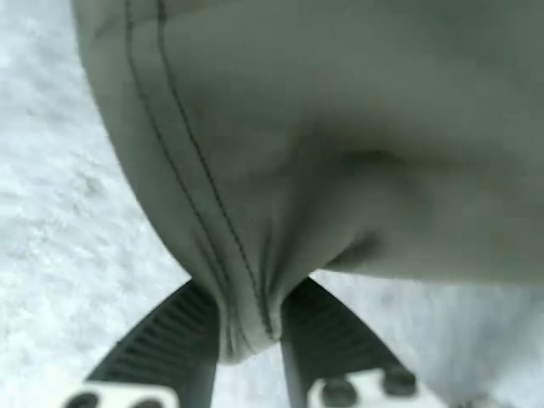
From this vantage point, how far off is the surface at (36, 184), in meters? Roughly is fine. The surface at (36, 184) is at a depth of 0.12 meters.
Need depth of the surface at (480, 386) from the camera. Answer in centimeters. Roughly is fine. The range from the camera to the surface at (480, 386) is 21 centimeters.
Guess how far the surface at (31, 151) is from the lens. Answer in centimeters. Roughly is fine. The camera sees the surface at (31, 151) at a depth of 11 centimeters.
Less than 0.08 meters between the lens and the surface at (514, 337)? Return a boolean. false
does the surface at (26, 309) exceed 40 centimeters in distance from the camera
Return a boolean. false
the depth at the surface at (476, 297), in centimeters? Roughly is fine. The camera is separated from the surface at (476, 297) by 17 centimeters.
